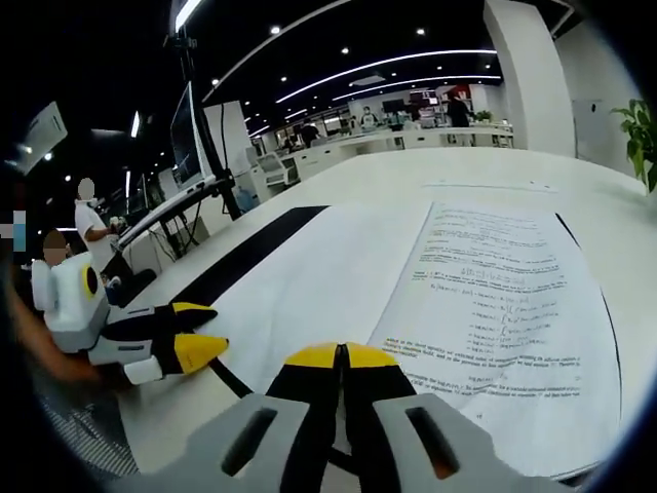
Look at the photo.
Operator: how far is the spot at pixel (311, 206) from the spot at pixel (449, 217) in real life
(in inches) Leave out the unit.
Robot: 11.0
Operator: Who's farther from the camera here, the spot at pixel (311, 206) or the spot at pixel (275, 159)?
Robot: spot at pixel (275, 159)
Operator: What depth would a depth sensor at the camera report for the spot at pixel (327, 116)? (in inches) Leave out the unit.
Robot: 205.2
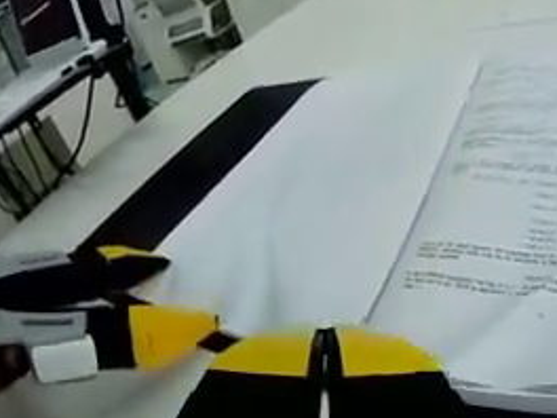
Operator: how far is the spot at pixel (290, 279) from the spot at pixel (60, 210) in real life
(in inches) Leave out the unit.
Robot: 13.9
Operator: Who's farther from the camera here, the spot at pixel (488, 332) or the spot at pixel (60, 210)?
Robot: spot at pixel (60, 210)
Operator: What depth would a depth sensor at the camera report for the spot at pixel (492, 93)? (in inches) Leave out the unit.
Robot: 11.4
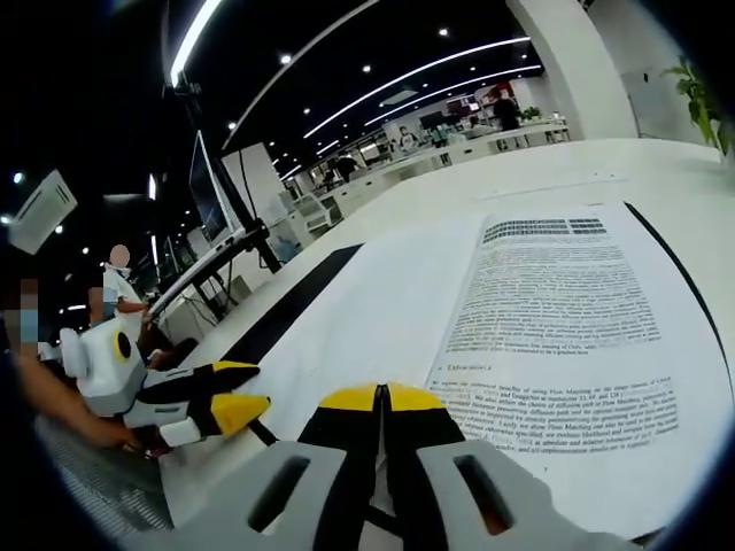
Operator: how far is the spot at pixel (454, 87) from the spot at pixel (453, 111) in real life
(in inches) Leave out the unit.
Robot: 73.7
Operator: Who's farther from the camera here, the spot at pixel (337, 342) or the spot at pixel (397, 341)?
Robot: spot at pixel (337, 342)
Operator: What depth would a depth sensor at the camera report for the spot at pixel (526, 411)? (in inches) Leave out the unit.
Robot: 3.0
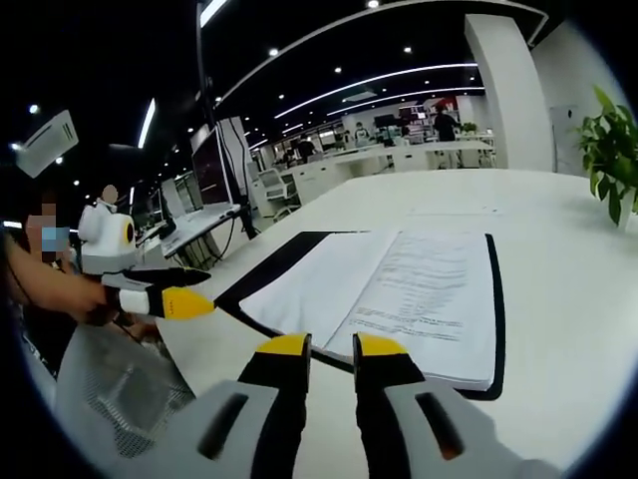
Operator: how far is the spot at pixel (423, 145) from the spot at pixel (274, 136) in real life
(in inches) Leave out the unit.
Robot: 171.8
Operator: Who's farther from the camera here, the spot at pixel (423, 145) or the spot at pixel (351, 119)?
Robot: spot at pixel (351, 119)
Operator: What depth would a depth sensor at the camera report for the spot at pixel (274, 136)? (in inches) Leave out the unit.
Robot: 208.9
